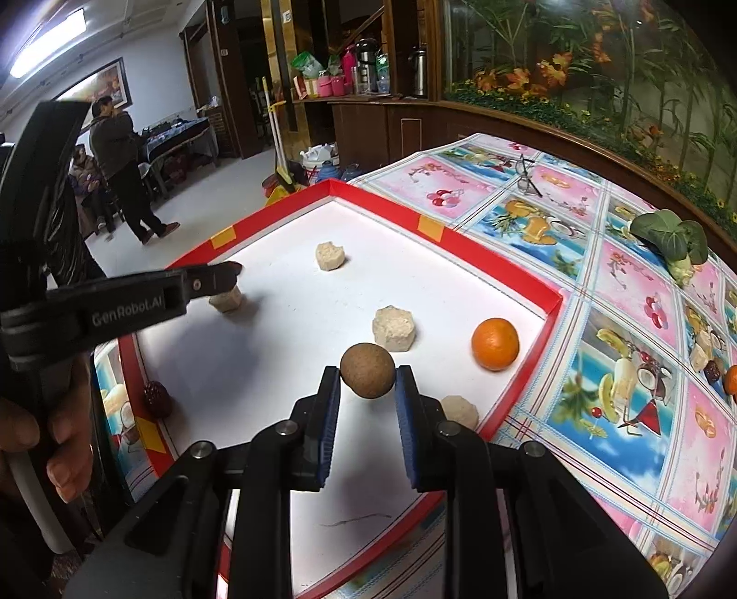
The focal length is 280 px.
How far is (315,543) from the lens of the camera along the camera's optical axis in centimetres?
9.7

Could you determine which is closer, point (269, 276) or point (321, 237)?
point (269, 276)

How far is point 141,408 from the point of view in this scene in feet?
0.410

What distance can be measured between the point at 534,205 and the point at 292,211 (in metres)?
0.289

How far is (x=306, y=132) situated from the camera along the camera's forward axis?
168.4 centimetres

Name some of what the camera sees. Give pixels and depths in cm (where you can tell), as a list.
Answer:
- person (120,161)
- round brown fruit (367,376): 11.1 cm

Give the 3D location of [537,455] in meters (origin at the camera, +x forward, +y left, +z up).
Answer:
(0.060, -0.048, -0.042)

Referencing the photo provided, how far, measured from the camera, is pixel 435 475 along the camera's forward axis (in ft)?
0.208

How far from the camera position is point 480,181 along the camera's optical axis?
0.340 meters

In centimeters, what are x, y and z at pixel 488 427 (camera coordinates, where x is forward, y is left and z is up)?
(12.1, -6.1, -6.1)

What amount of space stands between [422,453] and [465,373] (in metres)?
0.095

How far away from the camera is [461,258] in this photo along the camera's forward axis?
0.695 feet

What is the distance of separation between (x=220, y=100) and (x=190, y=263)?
3570 mm

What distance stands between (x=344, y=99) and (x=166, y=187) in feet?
8.737

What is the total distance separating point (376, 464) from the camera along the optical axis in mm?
124

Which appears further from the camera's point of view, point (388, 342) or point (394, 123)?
point (394, 123)

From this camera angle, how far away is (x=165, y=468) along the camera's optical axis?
0.338 ft

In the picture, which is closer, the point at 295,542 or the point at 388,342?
the point at 295,542
